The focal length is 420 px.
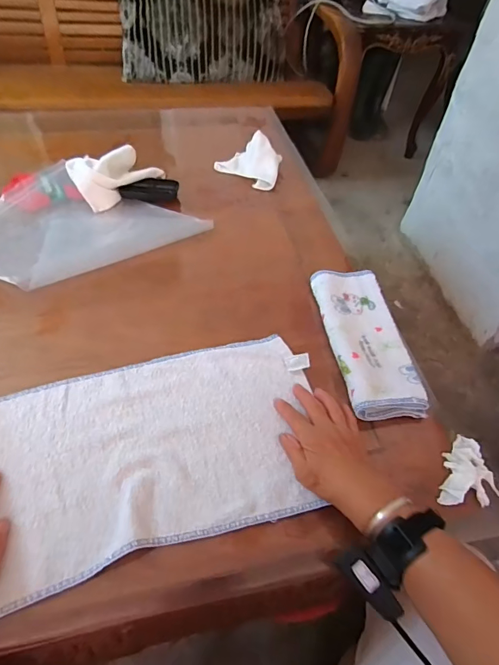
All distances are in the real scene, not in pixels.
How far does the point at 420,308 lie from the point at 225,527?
1173mm

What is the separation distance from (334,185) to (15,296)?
1434 mm

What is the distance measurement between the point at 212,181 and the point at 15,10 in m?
1.351

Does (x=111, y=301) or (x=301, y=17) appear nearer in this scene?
(x=111, y=301)

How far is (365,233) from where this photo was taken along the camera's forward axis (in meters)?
1.573

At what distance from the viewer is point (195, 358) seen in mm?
584

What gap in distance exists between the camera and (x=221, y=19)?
59.18 inches

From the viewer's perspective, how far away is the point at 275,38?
1.570 meters

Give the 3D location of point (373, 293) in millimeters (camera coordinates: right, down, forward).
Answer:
(196, -62, 667)

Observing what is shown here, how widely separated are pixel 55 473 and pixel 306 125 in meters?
1.938

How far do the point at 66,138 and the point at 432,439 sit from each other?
922 millimetres

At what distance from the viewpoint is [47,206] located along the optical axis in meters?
0.780

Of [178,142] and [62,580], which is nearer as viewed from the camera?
[62,580]

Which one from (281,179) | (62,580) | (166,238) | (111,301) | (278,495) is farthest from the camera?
(281,179)

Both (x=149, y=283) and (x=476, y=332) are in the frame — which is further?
(x=476, y=332)

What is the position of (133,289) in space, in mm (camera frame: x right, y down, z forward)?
(-183, -67, 664)

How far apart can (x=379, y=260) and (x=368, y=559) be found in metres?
1.251

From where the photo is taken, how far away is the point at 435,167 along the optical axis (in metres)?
1.347

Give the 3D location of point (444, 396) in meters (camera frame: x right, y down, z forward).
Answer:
(0.570, 0.187, 1.228)

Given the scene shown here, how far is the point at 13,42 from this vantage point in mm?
1586

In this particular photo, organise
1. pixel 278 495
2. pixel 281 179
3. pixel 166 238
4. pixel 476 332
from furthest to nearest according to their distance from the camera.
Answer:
pixel 476 332 → pixel 281 179 → pixel 166 238 → pixel 278 495

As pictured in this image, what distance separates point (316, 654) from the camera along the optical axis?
762 millimetres

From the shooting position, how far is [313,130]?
1.961 metres
